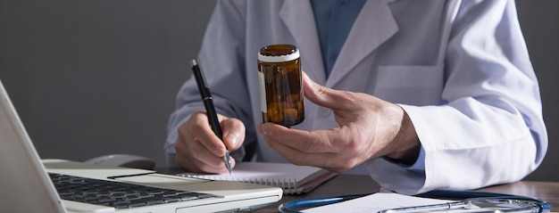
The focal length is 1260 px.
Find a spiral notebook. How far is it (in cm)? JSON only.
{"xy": [273, 176], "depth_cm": 147.2}
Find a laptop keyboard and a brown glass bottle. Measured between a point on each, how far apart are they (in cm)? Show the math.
Laptop keyboard: pixel (117, 192), depth: about 124.4 cm
Brown glass bottle: pixel (280, 85), depth: about 127.8 cm
Offset in the image plane: about 19.4 cm
Depth offset = 127.8 - 124.4 = 3.4 cm
Total distance = sqrt(offset in the image plane^2 + depth offset^2) = sqrt(19.4^2 + 3.4^2) = 19.7 cm
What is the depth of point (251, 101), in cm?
184.8
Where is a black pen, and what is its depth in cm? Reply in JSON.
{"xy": [210, 109], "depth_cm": 152.7}
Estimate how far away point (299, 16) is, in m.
1.739
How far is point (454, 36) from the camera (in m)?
1.640
